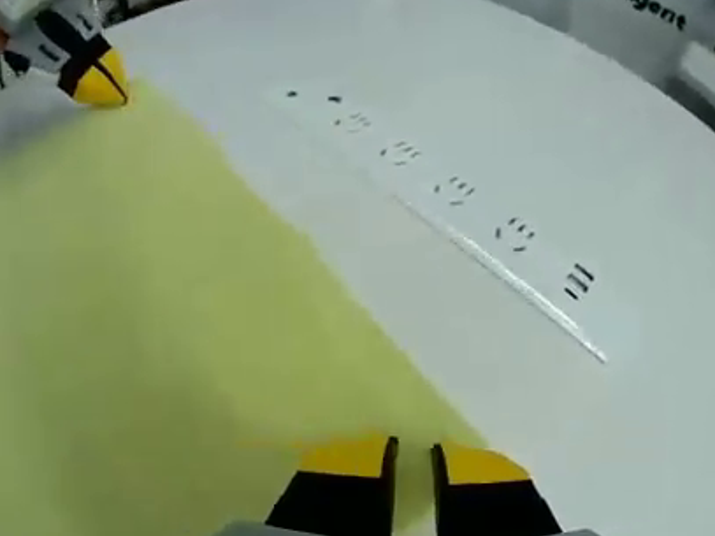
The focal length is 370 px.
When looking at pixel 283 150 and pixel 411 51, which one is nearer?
pixel 283 150

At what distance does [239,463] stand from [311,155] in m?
0.165

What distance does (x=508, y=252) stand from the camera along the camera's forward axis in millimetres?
176

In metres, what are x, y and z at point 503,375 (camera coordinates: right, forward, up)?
(0.058, 0.138, -0.044)

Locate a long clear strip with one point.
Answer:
[483,241]

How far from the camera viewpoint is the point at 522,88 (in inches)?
11.96

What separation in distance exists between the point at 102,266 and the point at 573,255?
0.803 ft

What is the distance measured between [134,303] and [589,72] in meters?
0.560

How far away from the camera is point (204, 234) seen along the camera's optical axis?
166 mm

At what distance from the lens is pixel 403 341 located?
0.144 meters

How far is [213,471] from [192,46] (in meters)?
0.395

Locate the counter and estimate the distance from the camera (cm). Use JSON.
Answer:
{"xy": [668, 236], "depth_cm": 20.0}

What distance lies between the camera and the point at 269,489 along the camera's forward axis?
10.5 centimetres

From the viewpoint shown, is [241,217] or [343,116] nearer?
[241,217]

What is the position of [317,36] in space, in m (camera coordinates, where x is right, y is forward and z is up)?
(-0.050, 0.338, 0.244)

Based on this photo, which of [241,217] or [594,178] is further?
[594,178]

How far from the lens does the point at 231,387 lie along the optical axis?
0.411 feet

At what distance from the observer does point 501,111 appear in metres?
0.267

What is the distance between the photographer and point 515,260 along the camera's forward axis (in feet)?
0.569
